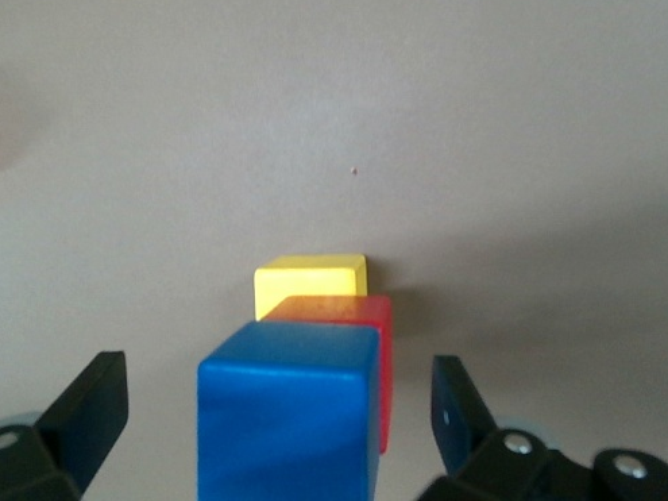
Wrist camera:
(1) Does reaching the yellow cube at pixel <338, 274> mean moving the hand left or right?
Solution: right
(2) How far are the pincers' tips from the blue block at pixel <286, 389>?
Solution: 12 mm
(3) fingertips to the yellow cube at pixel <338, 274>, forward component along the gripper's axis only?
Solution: 87 mm
